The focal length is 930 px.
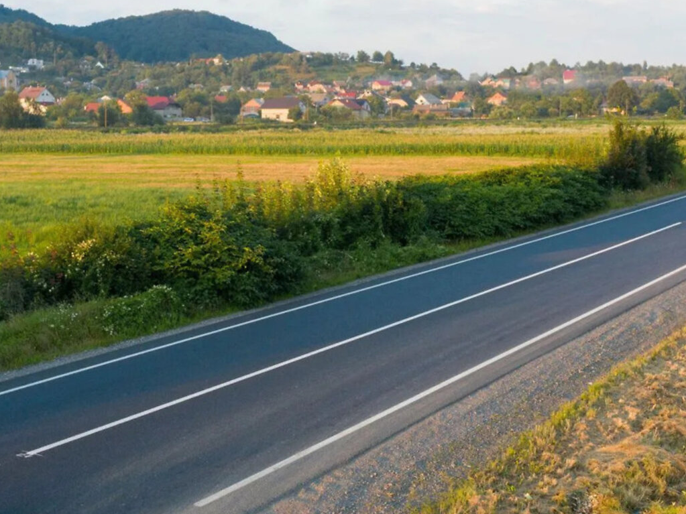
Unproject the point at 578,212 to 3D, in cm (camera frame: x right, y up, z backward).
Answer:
(745, 142, -2983)

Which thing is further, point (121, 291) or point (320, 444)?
point (121, 291)

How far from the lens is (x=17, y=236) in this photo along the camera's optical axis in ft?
91.2

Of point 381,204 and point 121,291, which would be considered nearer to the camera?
point 121,291

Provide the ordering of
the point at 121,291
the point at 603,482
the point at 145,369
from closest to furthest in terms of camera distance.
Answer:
the point at 603,482 < the point at 145,369 < the point at 121,291

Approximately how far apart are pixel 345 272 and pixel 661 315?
6928 millimetres

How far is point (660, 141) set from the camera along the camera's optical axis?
129 feet

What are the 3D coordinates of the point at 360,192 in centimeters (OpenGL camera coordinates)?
(44, 164, -2361)

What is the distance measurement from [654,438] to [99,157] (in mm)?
69626

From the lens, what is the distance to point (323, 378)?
11730mm

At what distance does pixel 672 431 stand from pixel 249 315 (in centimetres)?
824

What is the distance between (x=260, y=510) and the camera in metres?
7.73

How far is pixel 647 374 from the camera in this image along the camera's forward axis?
11435 mm

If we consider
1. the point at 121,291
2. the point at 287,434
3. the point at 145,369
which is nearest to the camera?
the point at 287,434

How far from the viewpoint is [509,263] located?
21042 mm

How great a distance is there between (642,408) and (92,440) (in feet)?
19.1

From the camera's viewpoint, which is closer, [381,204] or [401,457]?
[401,457]

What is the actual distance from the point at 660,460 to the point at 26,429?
6.32 meters

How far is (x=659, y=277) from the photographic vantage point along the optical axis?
61.9ft

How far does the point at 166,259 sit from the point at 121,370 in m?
4.88

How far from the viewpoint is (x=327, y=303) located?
16864 mm

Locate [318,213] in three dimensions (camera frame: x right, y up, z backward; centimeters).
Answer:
(-58, 104, -2206)

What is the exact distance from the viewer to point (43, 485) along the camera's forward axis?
8222 mm
